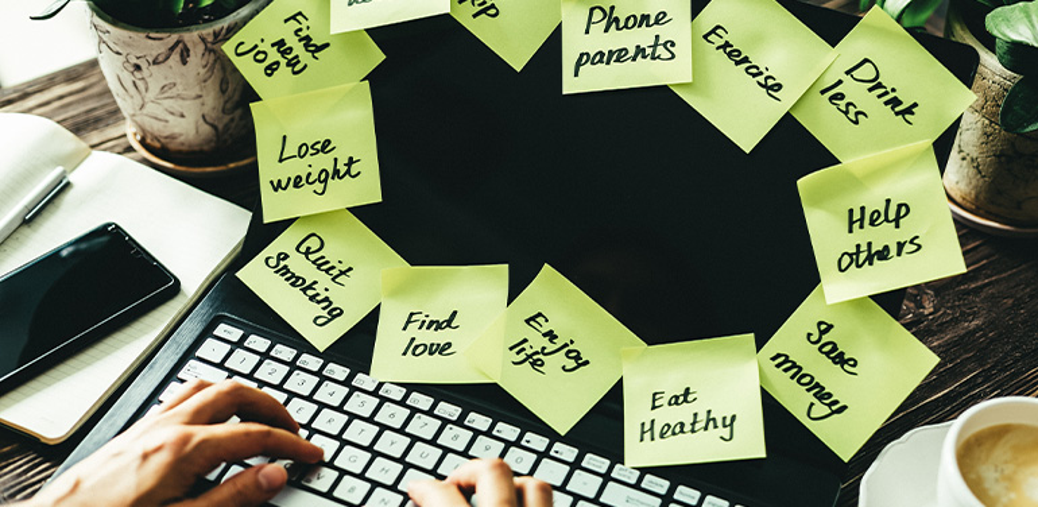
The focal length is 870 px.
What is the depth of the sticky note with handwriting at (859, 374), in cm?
57.7
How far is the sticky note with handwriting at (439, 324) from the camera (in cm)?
65.2
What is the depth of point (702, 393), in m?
0.595
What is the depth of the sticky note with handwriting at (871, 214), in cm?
56.1
